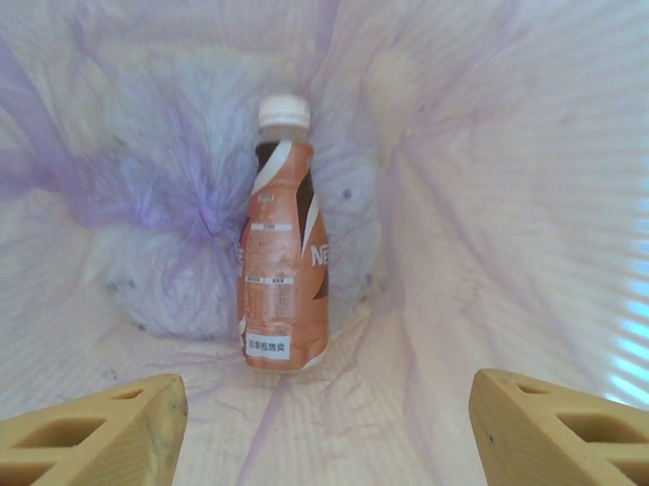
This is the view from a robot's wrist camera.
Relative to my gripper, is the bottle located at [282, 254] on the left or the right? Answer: Left.
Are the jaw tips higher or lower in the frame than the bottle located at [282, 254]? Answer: Lower.
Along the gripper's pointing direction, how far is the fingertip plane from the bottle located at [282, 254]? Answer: 13.5 cm.
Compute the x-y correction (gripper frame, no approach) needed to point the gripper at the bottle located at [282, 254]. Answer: Left 2.5 cm / down 3.3 cm.
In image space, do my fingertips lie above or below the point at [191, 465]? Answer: Above.
